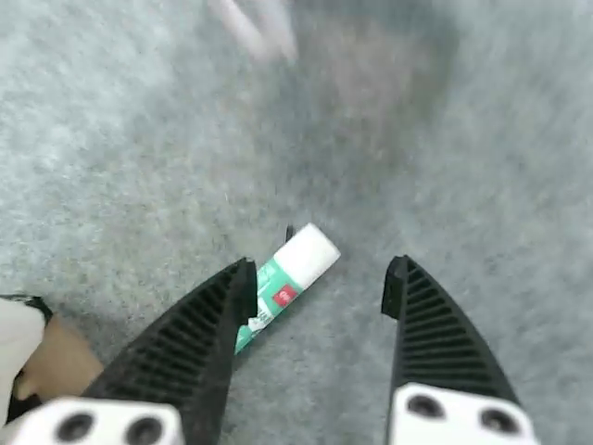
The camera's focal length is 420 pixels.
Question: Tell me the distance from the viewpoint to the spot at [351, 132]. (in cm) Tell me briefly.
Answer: The spot at [351, 132] sits about 18.6 cm away.

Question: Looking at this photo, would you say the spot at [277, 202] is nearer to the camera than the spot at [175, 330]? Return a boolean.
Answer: False

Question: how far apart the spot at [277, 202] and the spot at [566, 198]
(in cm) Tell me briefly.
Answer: Close to 12.3 cm.

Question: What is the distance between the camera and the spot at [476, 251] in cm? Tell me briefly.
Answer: 17.8 cm.

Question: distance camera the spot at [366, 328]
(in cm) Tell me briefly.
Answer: The spot at [366, 328] sits about 17.6 cm away.

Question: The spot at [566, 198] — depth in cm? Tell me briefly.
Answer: Somewhere near 17.9 cm.

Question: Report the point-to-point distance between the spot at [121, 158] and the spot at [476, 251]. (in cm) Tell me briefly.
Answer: About 15.9 cm apart.

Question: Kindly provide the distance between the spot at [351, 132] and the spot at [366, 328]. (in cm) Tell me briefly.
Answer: Estimated: 8.5 cm.

